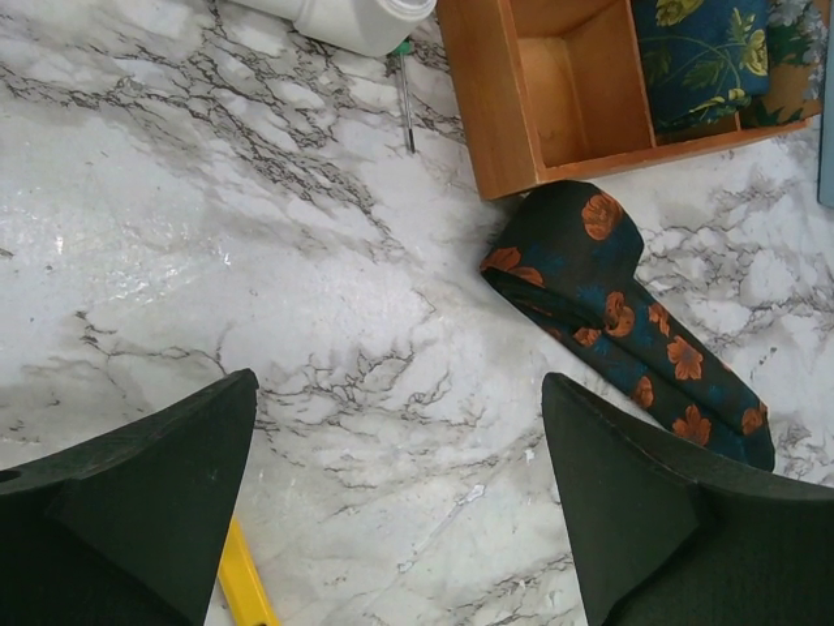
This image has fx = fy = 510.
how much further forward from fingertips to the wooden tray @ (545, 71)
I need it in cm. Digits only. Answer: 22.6
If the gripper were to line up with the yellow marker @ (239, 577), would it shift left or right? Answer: left
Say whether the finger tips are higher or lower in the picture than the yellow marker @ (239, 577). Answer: higher
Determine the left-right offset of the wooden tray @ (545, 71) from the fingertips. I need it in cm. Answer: right 8.1
